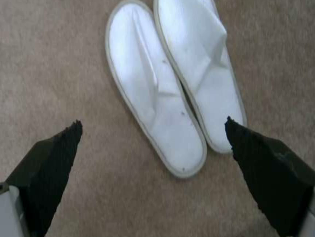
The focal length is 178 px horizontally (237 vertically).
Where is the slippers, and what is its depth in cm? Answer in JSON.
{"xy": [155, 95], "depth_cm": 29.5}
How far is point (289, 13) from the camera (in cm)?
33.0
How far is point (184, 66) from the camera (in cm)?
31.5
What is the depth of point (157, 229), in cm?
35.6
